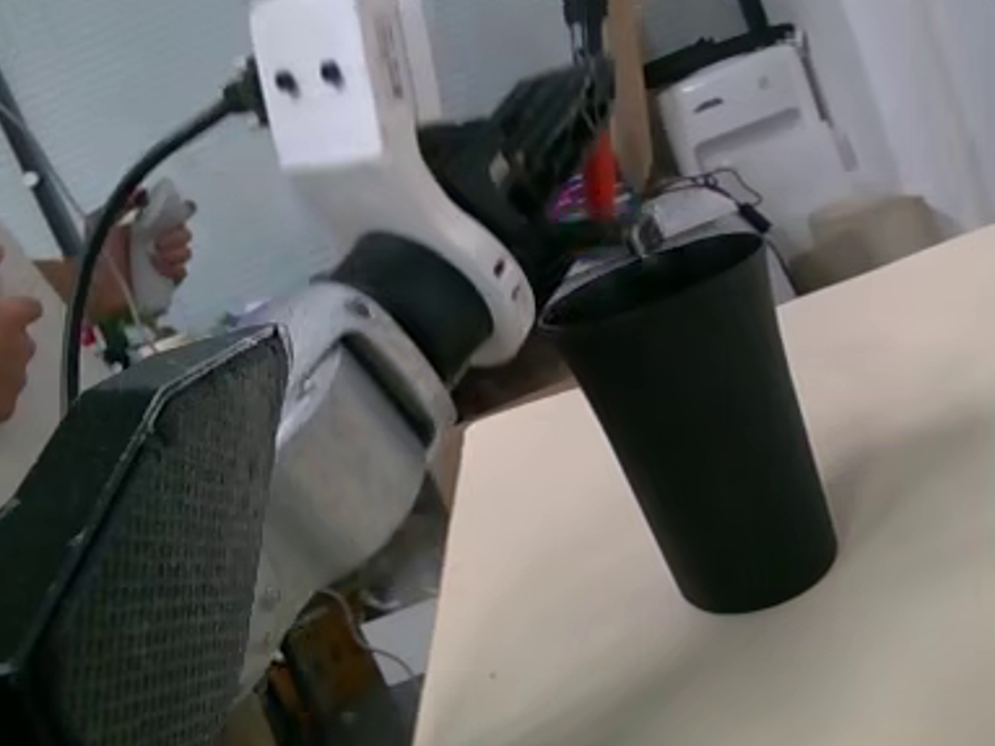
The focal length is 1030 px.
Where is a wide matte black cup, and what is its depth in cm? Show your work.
Location: (697, 430)
Opposite edges: (612, 446), (799, 400)
Size in pixels = sqrt((799 - 612)^2 + (446 - 400)^2) = 193 px
Actual size: about 6.3 cm
Distance = focal length * actual size / size in pixels = 1030 * 6.3 / 193 = 33.6 cm
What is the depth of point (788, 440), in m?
0.33
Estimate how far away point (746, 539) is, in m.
0.34
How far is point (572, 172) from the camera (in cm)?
30.8
